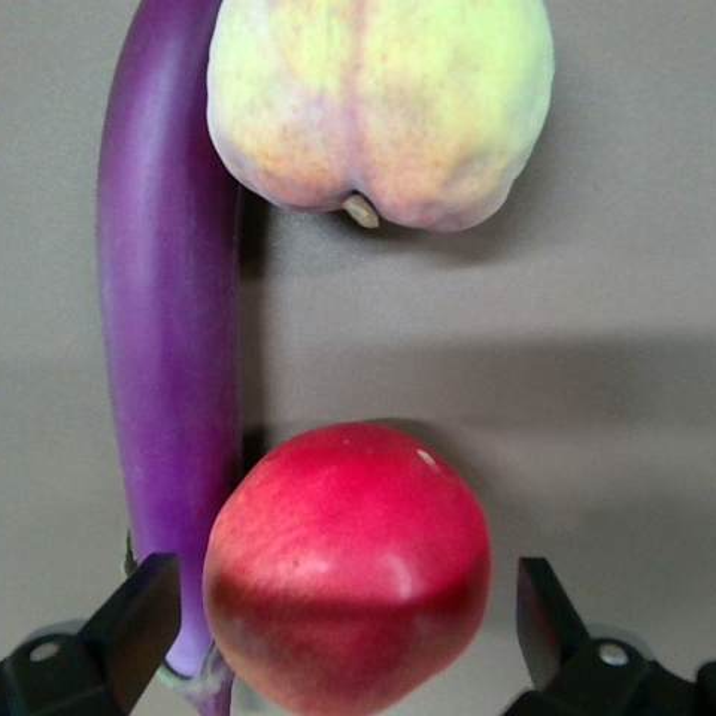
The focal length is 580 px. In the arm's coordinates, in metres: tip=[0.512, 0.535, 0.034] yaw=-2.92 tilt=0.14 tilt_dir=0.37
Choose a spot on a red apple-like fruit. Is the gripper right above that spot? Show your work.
Red apple-like fruit: pixel (346, 582)
Where the gripper would land: (353, 570)
Error right in the picture: about 0.004 m
Error up in the picture: about 0.011 m (measured in the arm's xy plane; from this camera angle, the point appears below the landing spot)
Picture right, in the arm's axes = (cos(yaw), sin(yaw)) = (cos(-2.92), sin(-2.92)) = (-0.976, -0.220)
Picture up, in the arm's axes = (-sin(yaw), cos(yaw)) = (0.220, -0.976)
Move = error right * picture right + error up * picture up = 0.004 * (-0.976, -0.220) + 0.011 * (0.220, -0.976) = (-0.001, -0.012) m
New position = tip + move = (0.512, 0.535) + (-0.001, -0.012) = (0.511, 0.523) m
Distance to move = sqrt((-0.001)^2 + (-0.012)^2) = 0.012 m
Lined up (within 0.02 m)? 0.012 < 0.02, so yes
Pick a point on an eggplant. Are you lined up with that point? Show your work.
Eggplant: pixel (167, 193)
Where the gripper would land: (353, 570)
Error right in the picture: about -0.047 m
Error up in the picture: about 0.106 m
Picture right, in the arm's axes = (cos(yaw), sin(yaw)) = (cos(-2.92), sin(-2.92)) = (-0.976, -0.220)
Picture up, in the arm's axes = (-sin(yaw), cos(yaw)) = (0.220, -0.976)
Move = error right * picture right + error up * picture up = -0.047 * (-0.976, -0.220) + 0.106 * (0.220, -0.976) = (0.069, -0.093) m
New position = tip + move = (0.512, 0.535) + (0.069, -0.093) = (0.581, 0.442) m
Distance to move = sqrt(0.069^2 + (-0.093)^2) = 0.116 m
Lined up (within 0.02 m)? 0.116 >= 0.02, so no
